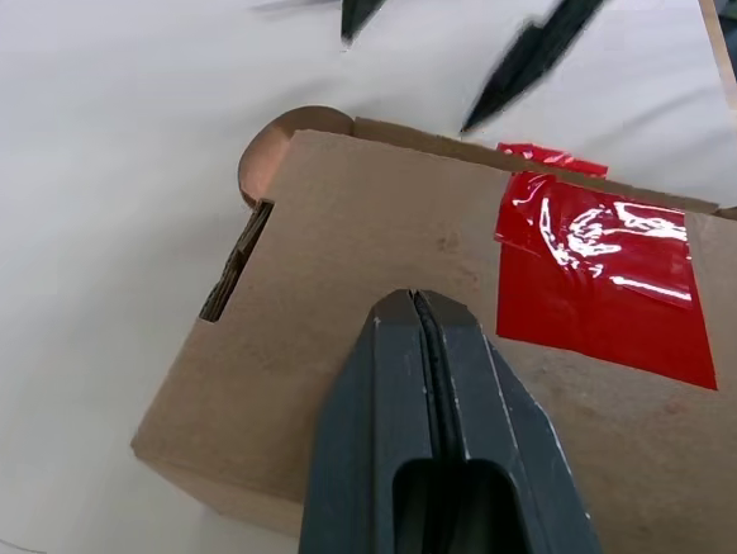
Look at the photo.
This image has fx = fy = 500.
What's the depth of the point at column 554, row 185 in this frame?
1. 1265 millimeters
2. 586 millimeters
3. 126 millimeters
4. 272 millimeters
3. 126 millimeters

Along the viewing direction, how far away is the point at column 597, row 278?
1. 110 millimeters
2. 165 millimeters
1. 110 millimeters

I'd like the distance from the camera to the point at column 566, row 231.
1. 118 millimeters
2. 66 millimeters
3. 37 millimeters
1. 118 millimeters

